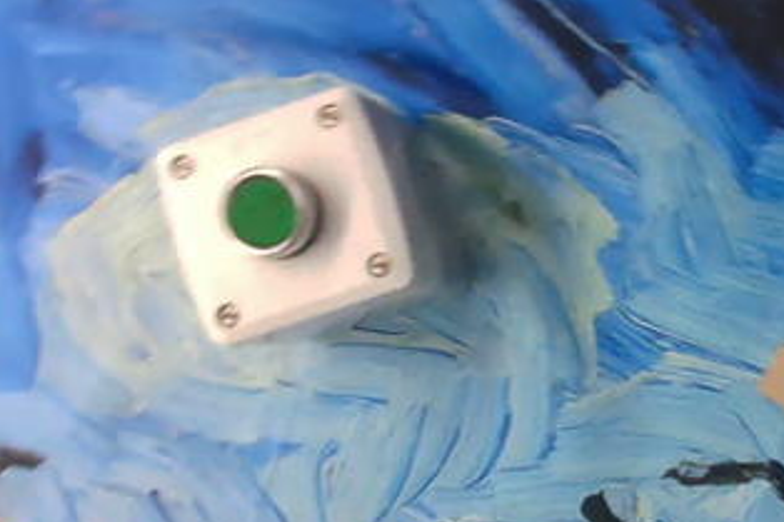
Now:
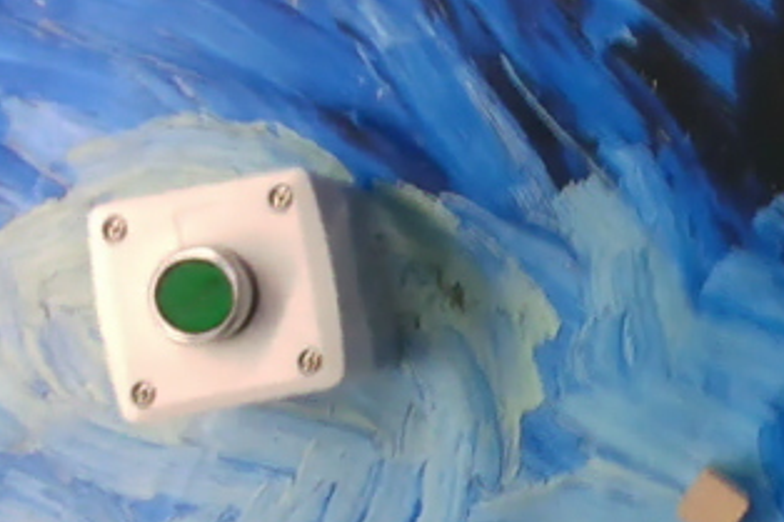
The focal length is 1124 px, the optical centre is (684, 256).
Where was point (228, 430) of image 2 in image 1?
[320, 368]
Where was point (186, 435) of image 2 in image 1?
[281, 378]
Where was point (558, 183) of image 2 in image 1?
[596, 92]
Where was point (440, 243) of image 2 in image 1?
[493, 165]
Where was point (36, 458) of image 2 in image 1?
[144, 417]
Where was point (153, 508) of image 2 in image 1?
[258, 450]
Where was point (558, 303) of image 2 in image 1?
[613, 207]
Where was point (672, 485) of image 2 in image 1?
[750, 367]
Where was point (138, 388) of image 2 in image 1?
[222, 311]
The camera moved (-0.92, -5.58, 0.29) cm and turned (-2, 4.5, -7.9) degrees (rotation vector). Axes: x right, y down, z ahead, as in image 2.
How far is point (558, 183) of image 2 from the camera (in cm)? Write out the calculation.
Match in image 1: (596, 92)
Lens distortion: small
Without the rotation = (596, 92) rotated by (2, -4.5, 7.9) degrees = (532, 33)
Shift in y = 33 − 183 = -150 px
Pixels from centre = 33 − 256 = -223 px
Depth = (focal length × move down − pixels from centre × move ahead) ÷ shift = (1124 × (-5.58) − (-223) × 0.29) ÷ (-150) = (-6271.92 − (-64.67)) ÷ (-150) = -6207.25 ÷ (-150) = 41.4 cm
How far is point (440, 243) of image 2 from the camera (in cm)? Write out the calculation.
Match in image 1: (493, 165)
Lens distortion: small
Without the rotation = (493, 165) rotated by (2, -4.5, 7.9) degrees = (418, 92)
Shift in y = 92 − 243 = -151 px
Pixels from centre = 92 − 256 = -164 px
Depth = (focal length × move down − pixels from centre × move ahead) ÷ shift = (1124 × (-5.58) − (-164) × 0.29) ÷ (-151) = (-6271.92 − (-47.56)) ÷ (-151) = -6224.36 ÷ (-151) = 41.2 cm
